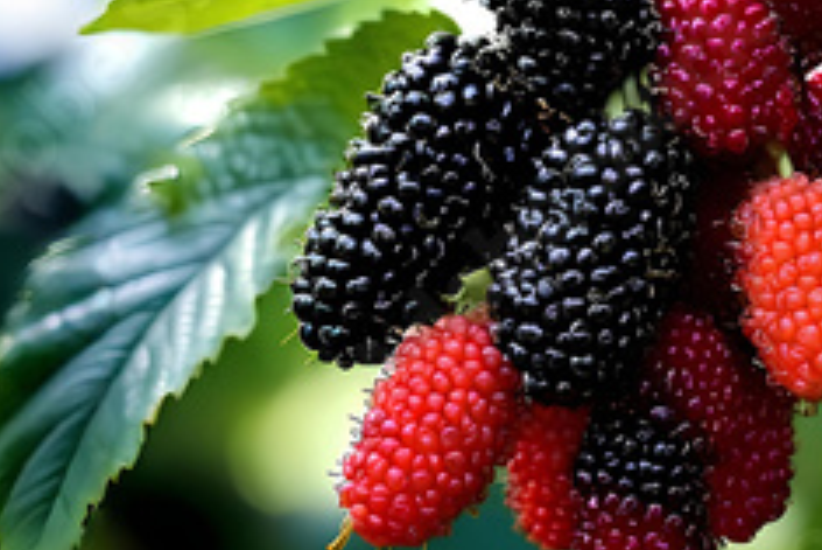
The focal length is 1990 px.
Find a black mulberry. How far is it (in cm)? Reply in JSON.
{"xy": [414, 201], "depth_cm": 14.0}
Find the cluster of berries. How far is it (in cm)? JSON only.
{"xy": [631, 243], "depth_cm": 13.7}
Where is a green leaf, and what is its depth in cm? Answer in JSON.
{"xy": [152, 303], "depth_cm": 17.5}
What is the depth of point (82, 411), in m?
0.167
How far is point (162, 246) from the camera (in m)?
0.181
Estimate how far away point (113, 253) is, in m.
0.179
